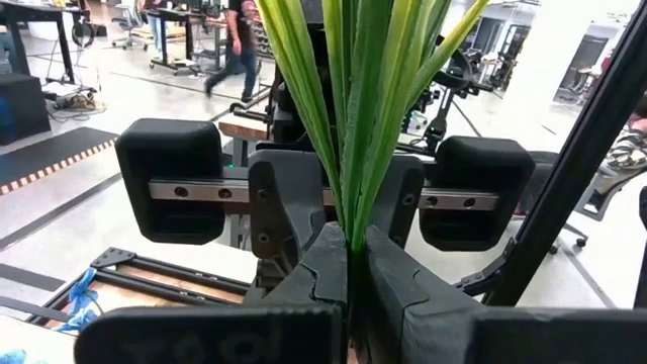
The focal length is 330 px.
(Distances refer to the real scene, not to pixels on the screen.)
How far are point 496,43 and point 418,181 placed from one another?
17.777 ft

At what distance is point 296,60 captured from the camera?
8.5cm

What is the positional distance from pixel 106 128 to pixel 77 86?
0.940m

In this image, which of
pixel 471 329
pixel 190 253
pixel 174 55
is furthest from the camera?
pixel 174 55

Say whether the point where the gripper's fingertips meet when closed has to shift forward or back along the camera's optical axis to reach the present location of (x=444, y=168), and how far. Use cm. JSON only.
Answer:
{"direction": "forward", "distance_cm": 5.3}

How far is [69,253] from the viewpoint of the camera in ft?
5.907

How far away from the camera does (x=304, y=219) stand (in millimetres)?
124

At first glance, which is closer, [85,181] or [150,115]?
[85,181]

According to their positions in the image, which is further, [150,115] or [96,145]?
[150,115]

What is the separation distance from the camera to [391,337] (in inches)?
2.76

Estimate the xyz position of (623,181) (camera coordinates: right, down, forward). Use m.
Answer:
(1.926, -0.021, 2.095)

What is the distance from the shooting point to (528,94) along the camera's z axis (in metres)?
4.238

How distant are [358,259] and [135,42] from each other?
6.309 metres

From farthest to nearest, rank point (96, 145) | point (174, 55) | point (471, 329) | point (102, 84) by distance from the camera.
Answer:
point (174, 55) > point (102, 84) > point (96, 145) > point (471, 329)

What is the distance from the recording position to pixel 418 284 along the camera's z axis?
0.067 m

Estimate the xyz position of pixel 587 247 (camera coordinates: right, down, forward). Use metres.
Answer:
(2.217, 0.528, 2.736)

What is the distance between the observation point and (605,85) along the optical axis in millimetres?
351

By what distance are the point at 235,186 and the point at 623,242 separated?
3.890 metres

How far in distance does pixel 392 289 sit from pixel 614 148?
278.3cm

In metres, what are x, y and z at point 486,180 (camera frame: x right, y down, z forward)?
(0.079, -0.002, 0.161)

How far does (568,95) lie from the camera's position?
15.242ft

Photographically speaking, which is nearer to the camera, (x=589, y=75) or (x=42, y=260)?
(x=42, y=260)

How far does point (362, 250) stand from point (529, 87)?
504.5 centimetres

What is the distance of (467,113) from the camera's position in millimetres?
4690

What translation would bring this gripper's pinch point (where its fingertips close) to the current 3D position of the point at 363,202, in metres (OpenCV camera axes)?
(0.001, -0.014, -0.015)

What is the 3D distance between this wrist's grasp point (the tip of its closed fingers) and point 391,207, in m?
0.032

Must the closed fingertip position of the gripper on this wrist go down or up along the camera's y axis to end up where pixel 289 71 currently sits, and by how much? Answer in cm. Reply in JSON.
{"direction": "up", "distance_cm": 4.9}
